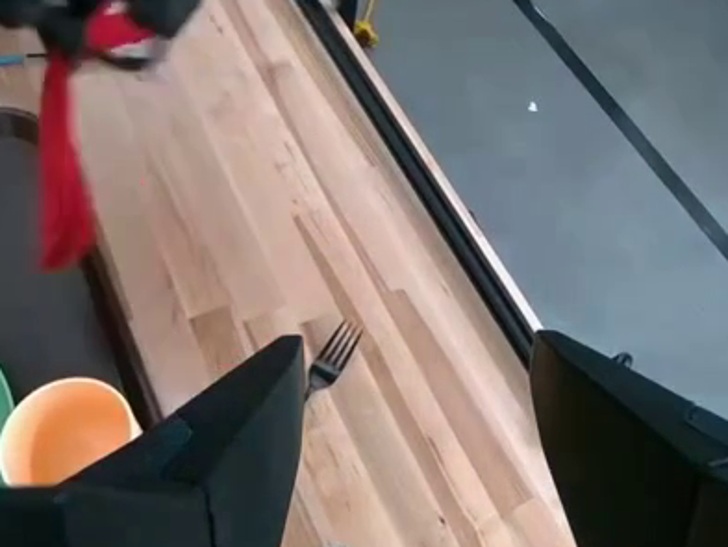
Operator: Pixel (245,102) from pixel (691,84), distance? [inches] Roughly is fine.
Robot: 83 inches
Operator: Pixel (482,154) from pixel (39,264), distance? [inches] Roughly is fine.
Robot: 60 inches
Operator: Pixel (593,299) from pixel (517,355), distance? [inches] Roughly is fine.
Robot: 47 inches
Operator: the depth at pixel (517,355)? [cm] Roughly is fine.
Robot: 60 centimetres
